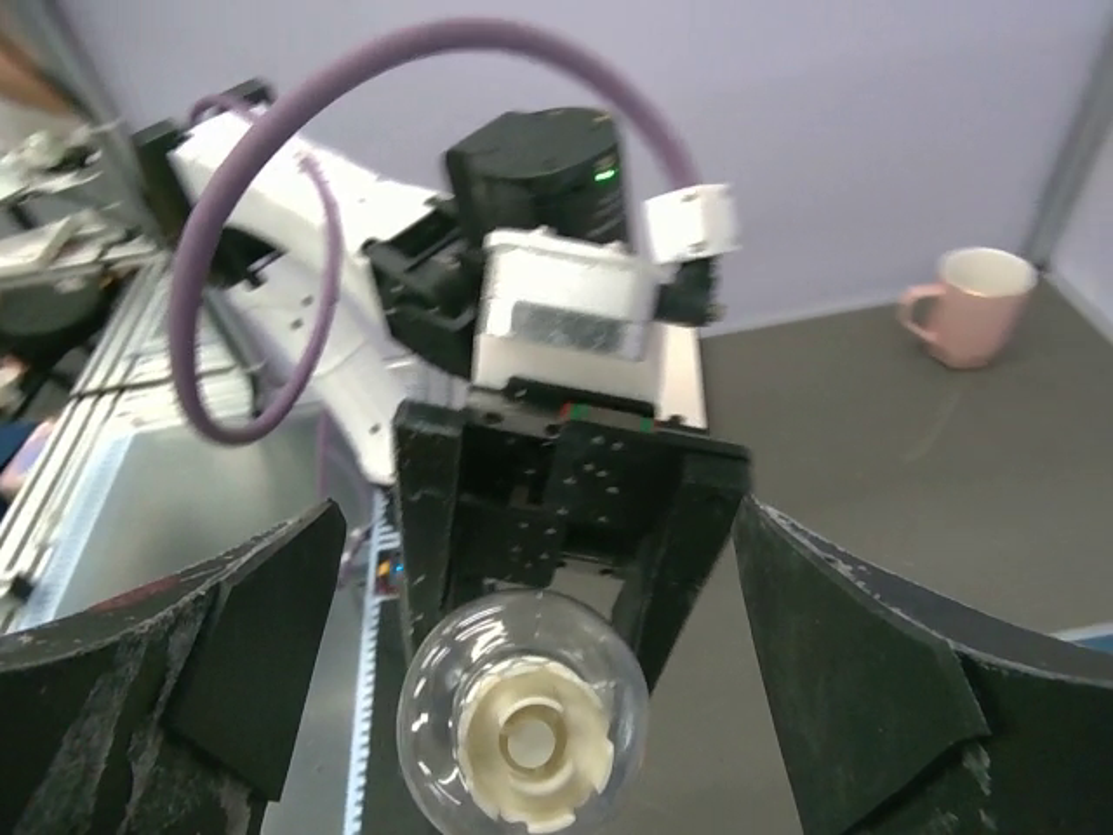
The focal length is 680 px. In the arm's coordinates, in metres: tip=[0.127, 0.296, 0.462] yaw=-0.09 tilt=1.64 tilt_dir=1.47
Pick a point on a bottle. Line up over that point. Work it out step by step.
Bottle: at (524, 708)
Spot straight below the gripper: (563, 622)
Error right in the image ≈ -0.006 m
Error up in the image ≈ -0.034 m
Image right, in the arm's axes = (cos(yaw), sin(yaw)) = (cos(-0.09), sin(-0.09)) = (0.996, -0.090)
Image up, in the arm's axes = (-sin(yaw), cos(yaw)) = (0.090, 0.996)
Move = error right × image right + error up × image up = -0.006 × (0.996, -0.090) + (-0.034) × (0.090, 0.996) = (-0.009, -0.033) m
New position = tip + move = (0.127, 0.296) + (-0.009, -0.033) = (0.118, 0.263) m
Distance to move = √((-0.009)² + (-0.033)²) = 0.034 m
Lined up already (within 0.02 m)? 0.034 ≥ 0.02, so no
